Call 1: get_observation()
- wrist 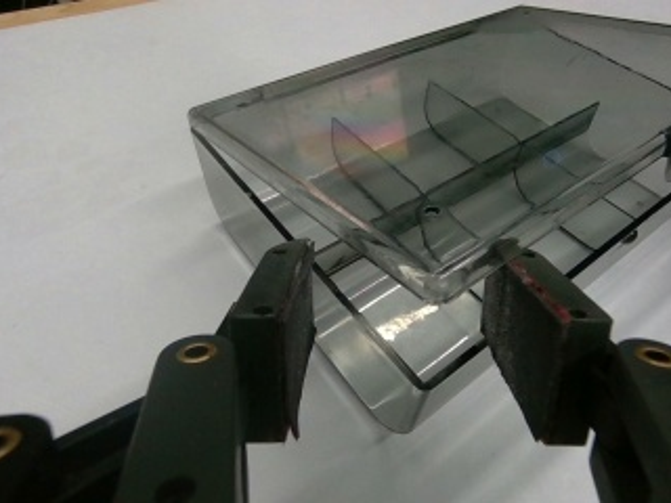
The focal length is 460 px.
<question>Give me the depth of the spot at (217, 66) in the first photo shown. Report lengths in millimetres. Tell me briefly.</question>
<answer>The camera is 280 millimetres from the spot at (217, 66) in the first photo shown.</answer>
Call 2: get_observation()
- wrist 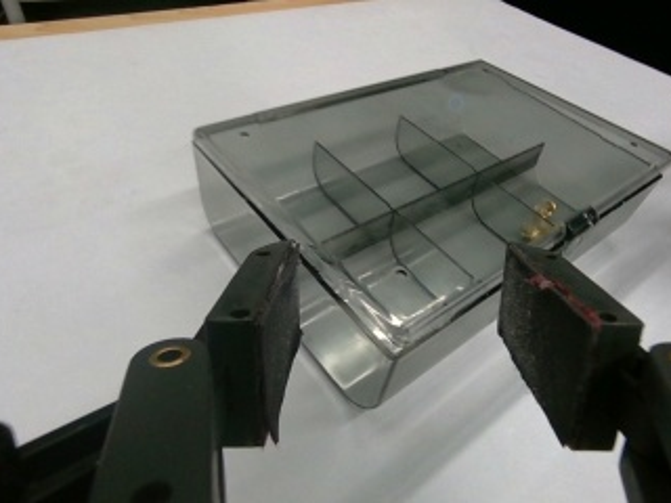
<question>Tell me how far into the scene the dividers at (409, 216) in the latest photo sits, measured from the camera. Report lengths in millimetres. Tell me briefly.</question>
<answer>Maybe 215 millimetres.</answer>
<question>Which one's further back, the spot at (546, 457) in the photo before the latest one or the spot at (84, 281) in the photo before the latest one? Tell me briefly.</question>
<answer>The spot at (84, 281) in the photo before the latest one lies farther out.</answer>
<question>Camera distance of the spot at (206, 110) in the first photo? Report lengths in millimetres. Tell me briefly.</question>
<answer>It's roughly 169 millimetres from the lens.</answer>
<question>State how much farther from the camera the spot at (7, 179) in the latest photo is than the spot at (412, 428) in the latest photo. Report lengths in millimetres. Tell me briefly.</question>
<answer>By about 63 millimetres.</answer>
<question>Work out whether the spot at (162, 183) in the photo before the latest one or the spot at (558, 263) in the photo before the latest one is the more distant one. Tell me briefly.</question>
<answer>The spot at (162, 183) in the photo before the latest one, by depth.</answer>
